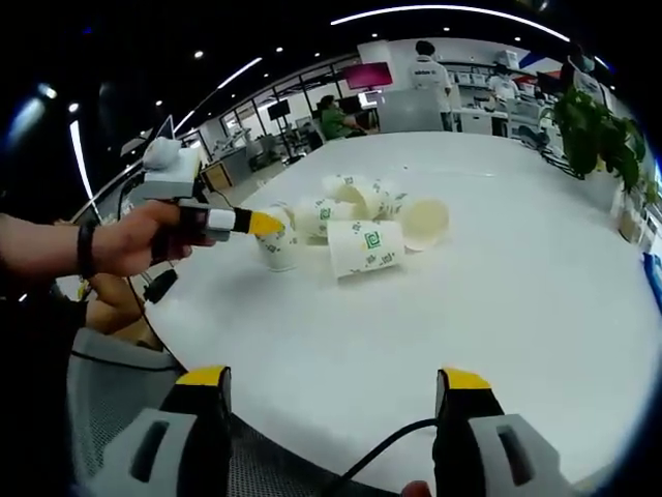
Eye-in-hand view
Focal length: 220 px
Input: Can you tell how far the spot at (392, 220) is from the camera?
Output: I'd say 11.1 in.
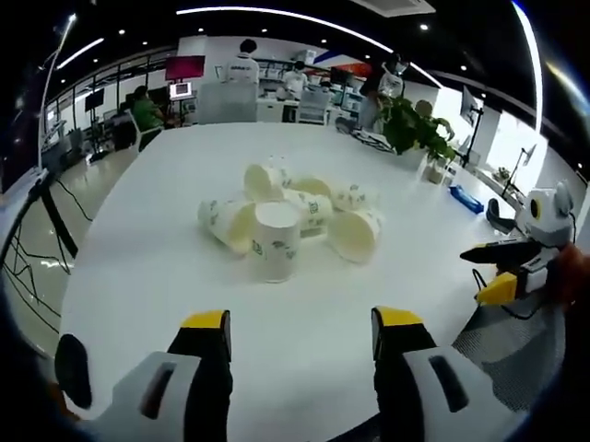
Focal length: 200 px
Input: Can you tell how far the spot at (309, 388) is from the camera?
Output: I'd say 5.5 in.
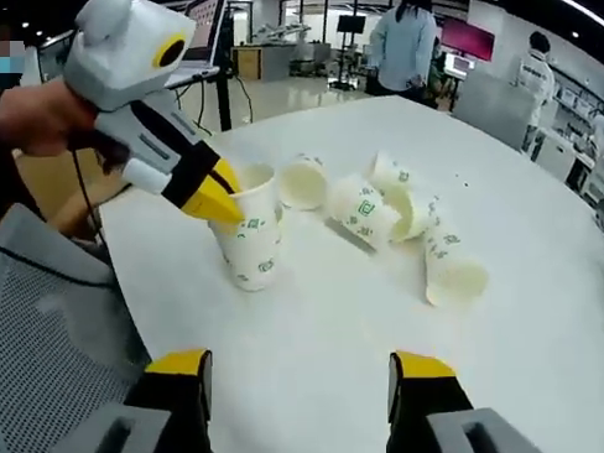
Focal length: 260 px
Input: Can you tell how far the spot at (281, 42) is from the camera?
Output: I'd say 159.3 in.
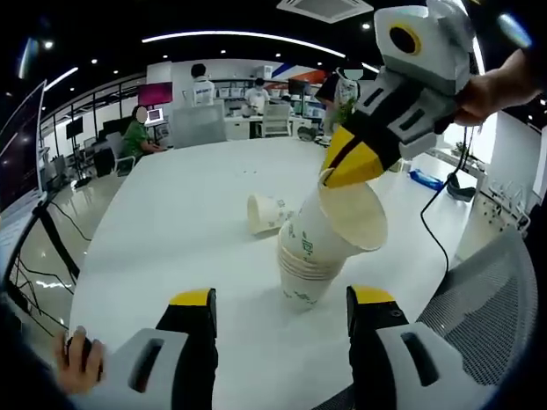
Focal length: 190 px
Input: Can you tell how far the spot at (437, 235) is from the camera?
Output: I'd say 13.0 in.
